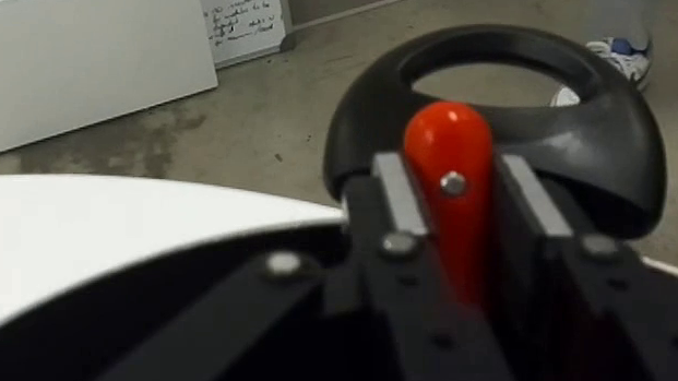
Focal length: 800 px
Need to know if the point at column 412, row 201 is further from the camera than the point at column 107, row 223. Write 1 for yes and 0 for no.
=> 0
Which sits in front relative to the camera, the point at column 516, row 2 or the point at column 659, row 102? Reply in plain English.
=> Out of the point at column 516, row 2 and the point at column 659, row 102, closest to the camera is the point at column 659, row 102.
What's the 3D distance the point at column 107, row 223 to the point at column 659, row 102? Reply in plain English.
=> The distance separating the point at column 107, row 223 and the point at column 659, row 102 is roughly 1.37 metres.
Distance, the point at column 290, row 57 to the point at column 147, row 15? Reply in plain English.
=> A string stretched from the point at column 290, row 57 to the point at column 147, row 15 would measure 0.34 metres.
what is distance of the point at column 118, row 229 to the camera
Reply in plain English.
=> By my estimate, the point at column 118, row 229 is 0.34 metres from the camera.
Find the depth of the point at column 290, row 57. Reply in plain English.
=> The depth of the point at column 290, row 57 is 1.72 metres.
